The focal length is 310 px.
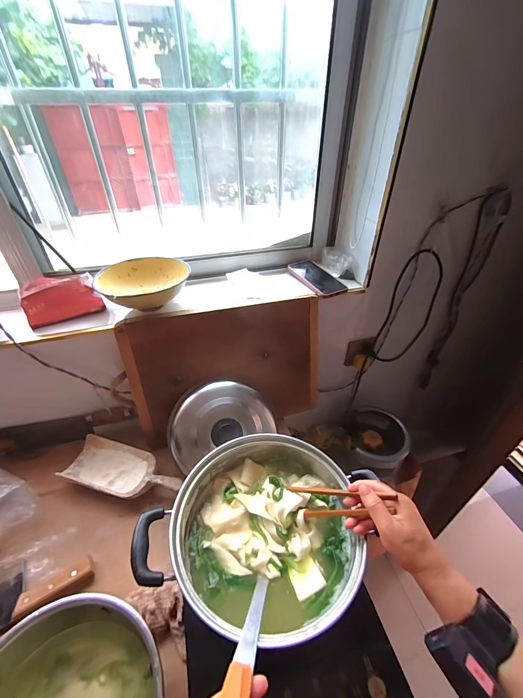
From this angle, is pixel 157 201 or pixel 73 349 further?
pixel 157 201

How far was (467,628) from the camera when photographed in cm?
29.4

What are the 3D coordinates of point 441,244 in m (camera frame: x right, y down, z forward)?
(0.424, -0.245, 0.719)

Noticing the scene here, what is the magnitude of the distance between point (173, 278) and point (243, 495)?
1.638 ft

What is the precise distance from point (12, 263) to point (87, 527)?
1.808ft

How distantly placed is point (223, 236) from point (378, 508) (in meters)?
0.765

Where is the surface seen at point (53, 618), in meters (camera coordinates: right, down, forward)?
(-0.320, 0.416, 0.471)

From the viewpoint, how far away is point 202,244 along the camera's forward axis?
33.90 inches

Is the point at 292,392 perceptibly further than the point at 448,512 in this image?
No

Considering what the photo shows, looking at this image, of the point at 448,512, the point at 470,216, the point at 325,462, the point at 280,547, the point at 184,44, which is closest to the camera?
the point at 280,547

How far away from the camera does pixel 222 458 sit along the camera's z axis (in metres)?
0.494

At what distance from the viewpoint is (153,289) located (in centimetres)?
70.9

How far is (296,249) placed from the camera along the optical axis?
0.838 meters

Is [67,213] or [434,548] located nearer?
[434,548]

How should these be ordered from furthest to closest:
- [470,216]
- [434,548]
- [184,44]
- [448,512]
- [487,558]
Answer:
[487,558] → [448,512] → [470,216] → [184,44] → [434,548]

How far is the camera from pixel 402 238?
74.3 centimetres

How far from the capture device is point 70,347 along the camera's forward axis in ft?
2.234

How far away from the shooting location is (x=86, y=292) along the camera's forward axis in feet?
2.088

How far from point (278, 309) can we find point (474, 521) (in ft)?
4.878

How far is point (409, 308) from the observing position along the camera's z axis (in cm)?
78.8

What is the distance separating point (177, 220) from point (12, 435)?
658 millimetres

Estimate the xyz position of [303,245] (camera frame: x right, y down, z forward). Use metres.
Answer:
(0.115, -0.279, 0.827)

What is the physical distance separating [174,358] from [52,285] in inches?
11.03
